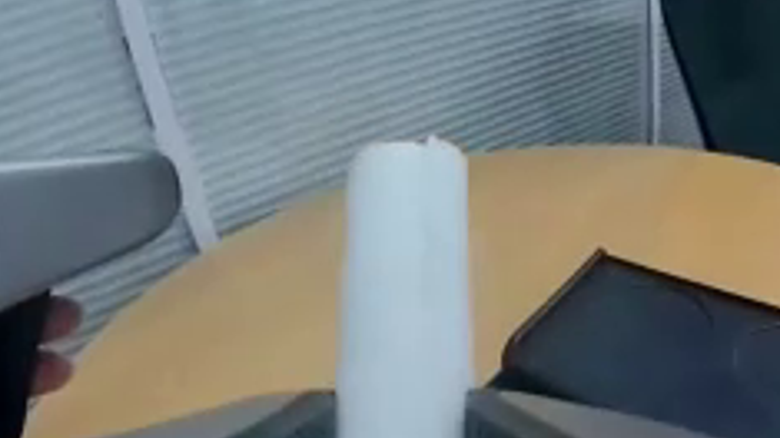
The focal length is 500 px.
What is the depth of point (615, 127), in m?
1.168
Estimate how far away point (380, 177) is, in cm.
12.9
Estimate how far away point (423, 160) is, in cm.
13.1
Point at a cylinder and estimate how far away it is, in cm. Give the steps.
Pixel: (406, 303)
Endpoints: (340, 321), (469, 321)
Span in pixels = 469 - 340 = 129 px
Real span ≈ 3.1 cm
Depth = focal length · real span / span in pixels = 500 · 3.1 / 129 = 12.0 cm
